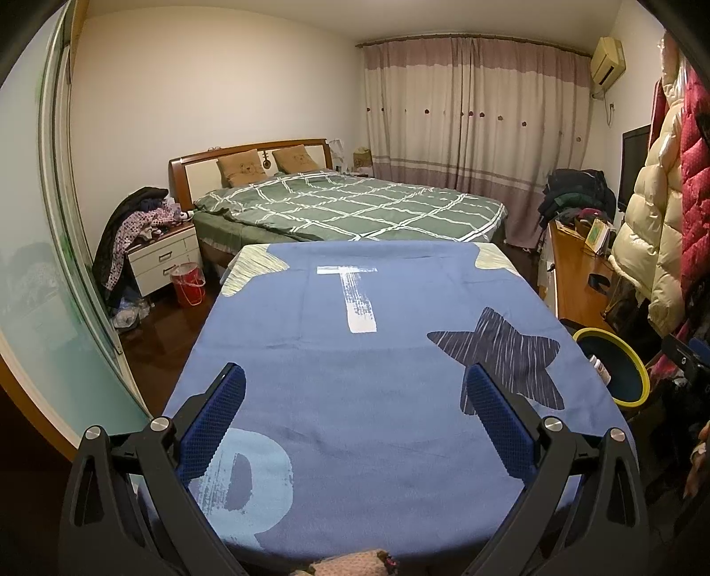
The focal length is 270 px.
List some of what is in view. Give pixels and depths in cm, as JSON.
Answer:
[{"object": "wooden desk", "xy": [577, 275], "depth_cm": 93.0}, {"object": "table", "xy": [355, 355], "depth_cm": 34.3}, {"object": "green checked bed", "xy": [351, 208], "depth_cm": 165.8}, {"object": "red bucket", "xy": [189, 284], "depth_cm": 166.1}]

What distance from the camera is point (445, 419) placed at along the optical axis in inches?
10.10

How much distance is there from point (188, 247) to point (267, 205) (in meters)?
0.683

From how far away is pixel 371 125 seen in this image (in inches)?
124.16

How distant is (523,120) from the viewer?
80.62 inches

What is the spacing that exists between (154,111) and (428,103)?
2.894 metres

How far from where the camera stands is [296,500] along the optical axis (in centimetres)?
18.3

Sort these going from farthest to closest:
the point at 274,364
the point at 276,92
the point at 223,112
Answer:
the point at 276,92, the point at 223,112, the point at 274,364

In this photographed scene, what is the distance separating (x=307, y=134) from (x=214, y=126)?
1.159 metres

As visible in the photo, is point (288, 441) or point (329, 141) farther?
point (329, 141)

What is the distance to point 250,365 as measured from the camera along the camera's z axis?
322mm

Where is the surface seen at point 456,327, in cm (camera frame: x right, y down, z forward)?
(15.6, 5.3, 38.6)

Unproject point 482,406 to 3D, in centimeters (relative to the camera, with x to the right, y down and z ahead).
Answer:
(5.2, 4.5, 9.3)

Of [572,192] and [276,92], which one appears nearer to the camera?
[572,192]

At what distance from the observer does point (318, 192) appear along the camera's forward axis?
84.06 inches

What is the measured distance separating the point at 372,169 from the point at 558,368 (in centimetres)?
359.2

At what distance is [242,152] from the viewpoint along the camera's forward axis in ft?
6.961

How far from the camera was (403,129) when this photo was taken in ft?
9.657
